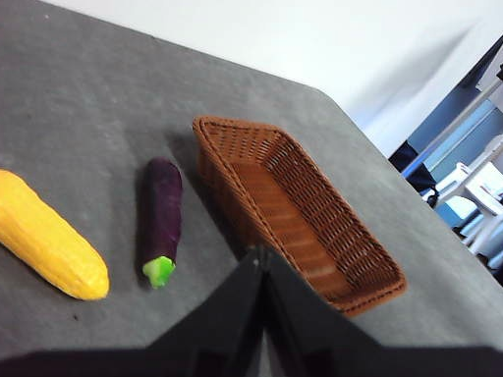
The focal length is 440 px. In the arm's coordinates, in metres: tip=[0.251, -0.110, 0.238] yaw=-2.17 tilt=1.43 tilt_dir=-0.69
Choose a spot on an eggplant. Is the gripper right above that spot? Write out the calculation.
Eggplant: pixel (160, 187)
Going straight down, the gripper lands: below the picture
Offset right in the picture ≈ -0.009 m
Offset up in the picture ≈ 0.282 m
Picture right, in the arm's axes = (cos(yaw), sin(yaw)) = (cos(-2.17), sin(-2.17)) = (-0.564, -0.826)
Picture up, in the arm's axes = (-sin(yaw), cos(yaw)) = (0.826, -0.564)
Move = offset right · picture right + offset up · picture up = -0.009 · (-0.564, -0.826) + 0.282 · (0.826, -0.564) = (0.238, -0.152) m
New position = tip + move = (0.251, -0.110) + (0.238, -0.152) = (0.489, -0.262) m
Distance to move = √(0.238² + (-0.152)²) = 0.282 m
Lined up (within 0.02 m)? 0.282 ≥ 0.02, so no
